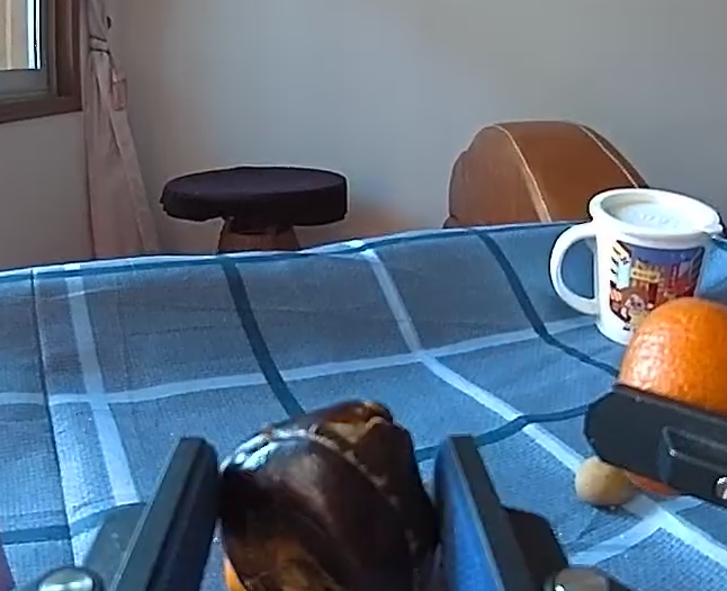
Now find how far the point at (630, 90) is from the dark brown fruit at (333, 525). ~261.7cm
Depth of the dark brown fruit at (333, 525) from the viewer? ~10.5cm
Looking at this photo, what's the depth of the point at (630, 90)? ~238.0cm
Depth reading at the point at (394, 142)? ~250.1cm
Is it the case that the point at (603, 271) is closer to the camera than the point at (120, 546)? no
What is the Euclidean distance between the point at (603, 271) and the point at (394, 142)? ~209.9cm
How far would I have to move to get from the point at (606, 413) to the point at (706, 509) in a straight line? ~18.9cm
